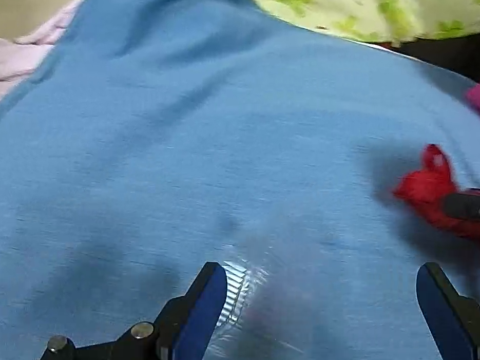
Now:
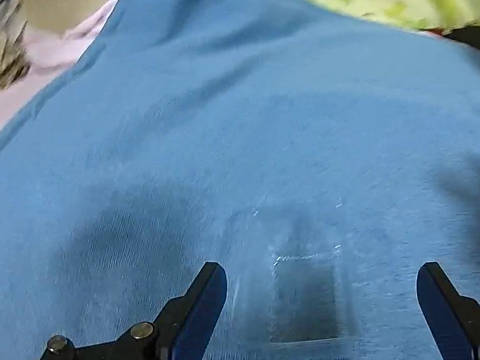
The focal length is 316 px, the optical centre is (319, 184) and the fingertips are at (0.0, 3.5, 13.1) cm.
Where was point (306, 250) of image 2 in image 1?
[285, 260]
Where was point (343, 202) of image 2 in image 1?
[318, 213]
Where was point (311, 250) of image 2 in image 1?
[290, 260]
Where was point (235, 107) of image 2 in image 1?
[205, 120]
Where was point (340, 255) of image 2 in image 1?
[318, 265]
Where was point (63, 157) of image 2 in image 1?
[29, 171]
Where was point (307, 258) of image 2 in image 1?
[285, 268]
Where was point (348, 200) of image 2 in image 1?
[322, 211]
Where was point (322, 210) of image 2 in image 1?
[298, 221]
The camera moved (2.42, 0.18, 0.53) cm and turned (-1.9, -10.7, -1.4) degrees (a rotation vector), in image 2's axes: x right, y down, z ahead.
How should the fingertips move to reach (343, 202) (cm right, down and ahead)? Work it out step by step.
Match in image 1: (318, 213)
Lens distortion: small
With the camera's turn undone = (318, 213) rotated by (1.9, 10.7, 1.4) degrees = (377, 204)
Parallax in x = 377 - 343 = 34 px
Pixels from centre = 377 - 319 = 58 px
Depth = (focal length * move right - pixels from centre * move ahead) / parallax = (316 * 2.42 - 58 * 0.53) / 34 = (764.72 - 30.74) / 34 = 733.98 / 34 = 21.6 cm
Right of the camera = (x - centre x) * depth / focal length = (343 - 319) * 21.6 / 316 = 1.6 cm
Down from the camera = (y - centre y) * depth / focal length = (202 - 184) * 21.6 / 316 = 1.2 cm
From the fingertips = (right, down, depth) - fingertips = (1.6, 1.2, 21.6) - (0.0, 3.5, 13.1) = (1.6, -2.3, 8.5) cm
Between the fingers? no
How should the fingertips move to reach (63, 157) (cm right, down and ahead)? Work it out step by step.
Match in image 1: (29, 171)
Lens distortion: too large to triangulate
Estimated depth: about 19.3 cm
Right of the camera: about -20.8 cm
Down from the camera: about -2.2 cm
From the fingertips = (right, down, depth) - fingertips = (-20.8, -2.2, 19.3) - (0.0, 3.5, 13.1) = (-20.8, -5.7, 6.2) cm
Between the fingers? no
